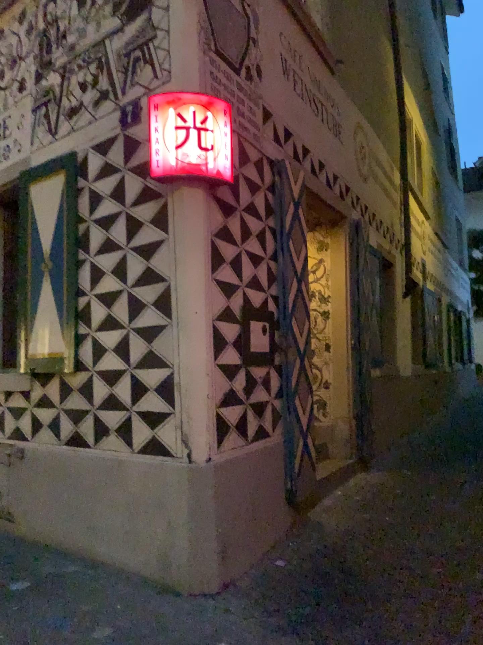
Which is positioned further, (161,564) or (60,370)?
(60,370)

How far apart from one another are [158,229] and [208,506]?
1725 mm

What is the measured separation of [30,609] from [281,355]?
7.47 ft

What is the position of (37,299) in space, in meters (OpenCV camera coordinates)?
(-1.53, -0.12, 4.03)

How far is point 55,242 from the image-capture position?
405cm

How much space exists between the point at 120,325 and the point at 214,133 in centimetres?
138

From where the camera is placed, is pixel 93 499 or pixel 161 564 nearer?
pixel 161 564

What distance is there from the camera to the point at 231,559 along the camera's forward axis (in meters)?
3.24

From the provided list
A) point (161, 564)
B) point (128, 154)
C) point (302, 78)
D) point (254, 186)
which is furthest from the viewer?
point (302, 78)

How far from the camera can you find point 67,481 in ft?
12.6

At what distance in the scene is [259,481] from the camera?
3.63 metres

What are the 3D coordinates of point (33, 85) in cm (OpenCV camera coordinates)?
(-173, -191, 444)

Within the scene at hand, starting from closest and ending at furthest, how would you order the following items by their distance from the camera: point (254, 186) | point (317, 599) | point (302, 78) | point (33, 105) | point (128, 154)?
point (317, 599)
point (128, 154)
point (254, 186)
point (33, 105)
point (302, 78)

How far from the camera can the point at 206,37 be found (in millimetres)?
3424

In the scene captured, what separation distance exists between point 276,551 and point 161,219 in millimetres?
2336

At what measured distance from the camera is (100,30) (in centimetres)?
387

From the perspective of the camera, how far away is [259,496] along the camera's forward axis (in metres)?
3.61

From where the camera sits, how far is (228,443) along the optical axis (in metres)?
3.37

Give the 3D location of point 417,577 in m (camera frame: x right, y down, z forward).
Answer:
(1.05, 1.55, 3.15)

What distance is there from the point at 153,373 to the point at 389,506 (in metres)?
2.41

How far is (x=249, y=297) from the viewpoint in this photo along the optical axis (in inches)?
145

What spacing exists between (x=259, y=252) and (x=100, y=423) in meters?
1.63

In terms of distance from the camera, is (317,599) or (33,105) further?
(33,105)
